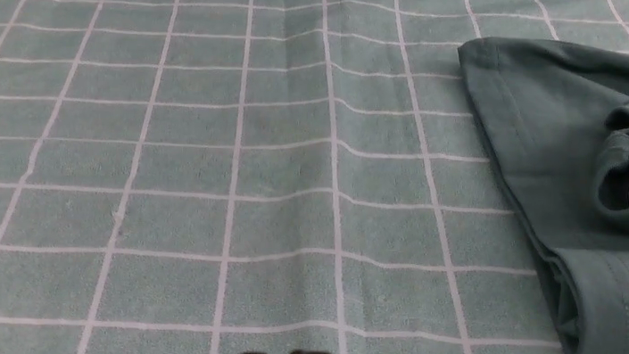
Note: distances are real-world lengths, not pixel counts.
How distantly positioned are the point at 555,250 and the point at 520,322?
0.032 metres

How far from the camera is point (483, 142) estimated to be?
419 millimetres

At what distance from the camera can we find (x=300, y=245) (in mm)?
342

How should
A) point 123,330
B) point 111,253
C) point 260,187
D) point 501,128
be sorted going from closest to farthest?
point 123,330
point 111,253
point 260,187
point 501,128

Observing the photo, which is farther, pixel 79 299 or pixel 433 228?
pixel 433 228

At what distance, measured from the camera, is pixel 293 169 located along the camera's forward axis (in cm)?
38.4

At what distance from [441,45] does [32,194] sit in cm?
26.4

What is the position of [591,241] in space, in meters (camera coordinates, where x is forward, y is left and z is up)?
(0.335, -0.112, -0.026)

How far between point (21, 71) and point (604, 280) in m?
0.321

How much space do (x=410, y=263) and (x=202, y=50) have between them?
0.681ft

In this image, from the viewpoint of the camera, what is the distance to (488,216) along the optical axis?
369mm

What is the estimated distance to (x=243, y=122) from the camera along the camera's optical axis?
41.8cm

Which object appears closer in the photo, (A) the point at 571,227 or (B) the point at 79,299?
(B) the point at 79,299

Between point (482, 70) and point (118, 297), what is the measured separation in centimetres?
25.2

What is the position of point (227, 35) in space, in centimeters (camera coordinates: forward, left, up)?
(49.5, 5.4, 8.7)

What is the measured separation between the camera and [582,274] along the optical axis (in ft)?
0.983

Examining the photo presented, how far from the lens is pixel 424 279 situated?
0.333 meters

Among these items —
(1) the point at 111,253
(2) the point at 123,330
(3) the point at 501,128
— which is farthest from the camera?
(3) the point at 501,128

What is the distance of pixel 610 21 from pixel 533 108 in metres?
0.142

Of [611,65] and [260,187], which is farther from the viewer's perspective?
[611,65]

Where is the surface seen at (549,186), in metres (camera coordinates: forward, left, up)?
(0.379, -0.108, -0.005)

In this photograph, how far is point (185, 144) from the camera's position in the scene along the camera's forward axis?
39.8 centimetres

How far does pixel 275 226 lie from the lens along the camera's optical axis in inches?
13.87
